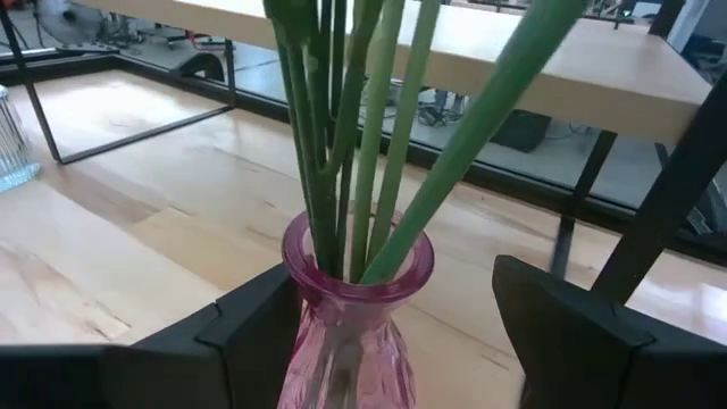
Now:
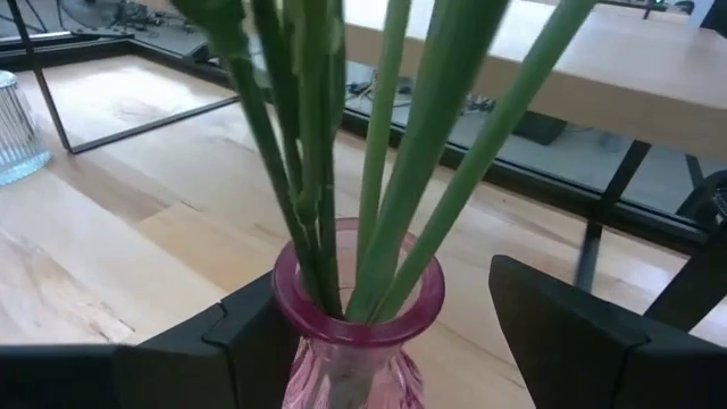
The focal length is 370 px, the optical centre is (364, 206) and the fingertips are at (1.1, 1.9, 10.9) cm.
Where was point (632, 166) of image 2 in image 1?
[598, 161]
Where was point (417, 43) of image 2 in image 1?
[405, 49]
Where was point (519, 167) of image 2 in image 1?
[498, 168]
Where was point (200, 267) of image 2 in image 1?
[194, 267]
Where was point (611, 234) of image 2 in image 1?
[583, 227]
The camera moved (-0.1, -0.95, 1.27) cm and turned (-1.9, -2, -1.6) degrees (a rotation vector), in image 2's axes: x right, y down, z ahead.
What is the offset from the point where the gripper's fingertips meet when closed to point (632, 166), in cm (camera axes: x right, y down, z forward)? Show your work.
Same point in image 1: (598, 161)
Lens distortion: small
Corrected for the turn = (598, 161) rotated by (1.9, 2, 1.6) degrees = (619, 154)
Shift in x = 619 - 632 = -13 px
Pixels from centre = 619 - 364 = 255 px
Depth = (focal length * move right - pixels from centre * move ahead) / shift = (370 * (-0.1) - 255 * 1.27) / (-13) = (-37 - 323.85) / (-13) = -360.85 / (-13) = 27.8 cm
Right of the camera ~ 20.4 cm
Down from the camera ~ -3.1 cm
From the fingertips = (right, down, depth) - fingertips = (20.4, -3.1, 27.8) - (1.1, 1.9, 10.9) = (19.3, -5.0, 16.9) cm
Is that point where the fingertips would close? no
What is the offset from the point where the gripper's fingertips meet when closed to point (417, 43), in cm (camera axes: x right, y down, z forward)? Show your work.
Same point in image 1: (405, 49)
Lens distortion: small
Corrected for the turn = (405, 49) rotated by (1.9, 2, 1.6) degrees = (423, 35)
Shift in y = 35 - 43 = -8 px, too small to triangulate
Depth by eye ~ 12.4 cm
Right of the camera = (x - centre x) * depth / focal length = (417 - 364) * 12.4 / 370 = 1.8 cm
Down from the camera = (y - centre y) * depth / focal length = (43 - 206) * 12.4 / 370 = -5.5 cm
From the fingertips = (right, down, depth) - fingertips = (1.8, -5.5, 12.4) - (1.1, 1.9, 10.9) = (0.7, -7.4, 1.5) cm
Is that point where the fingertips would close? no
